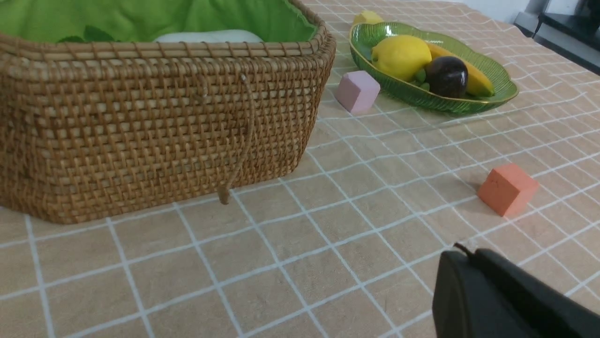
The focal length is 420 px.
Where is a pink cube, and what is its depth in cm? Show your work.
Pixel: (357, 90)
Opposite edges: (346, 109), (367, 73)
Size in pixels = √((367 - 346)² + (109 - 73)²) = 42 px
Actual size ≈ 5.0 cm
Depth = focal length · actual size / size in pixels = 420 · 5.0 / 42 = 50.0 cm
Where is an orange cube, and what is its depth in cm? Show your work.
Pixel: (506, 188)
Opposite edges: (488, 175), (527, 204)
Size in pixels = √((527 - 488)² + (204 - 175)²) = 49 px
Actual size ≈ 4.7 cm
Depth = focal length · actual size / size in pixels = 420 · 4.7 / 49 = 40.3 cm
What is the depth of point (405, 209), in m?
0.385
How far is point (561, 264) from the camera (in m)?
0.380
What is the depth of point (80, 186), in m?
0.275
